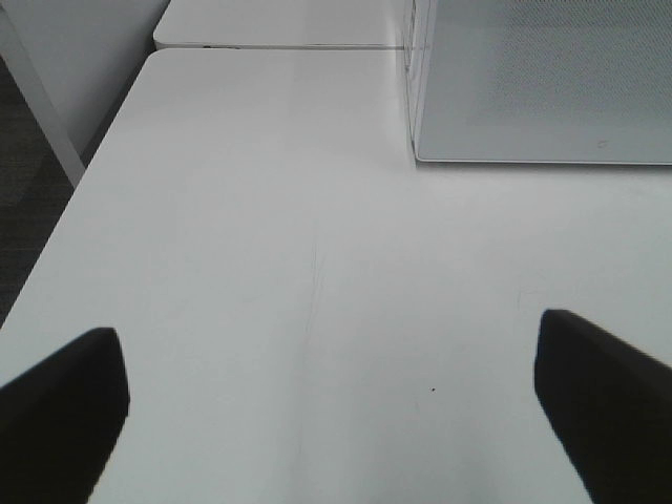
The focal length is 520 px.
Q: Current distance from fingertips to the microwave at (517, 81)? [millimeters] Tell me briefly.
A: 404 mm in a straight line.
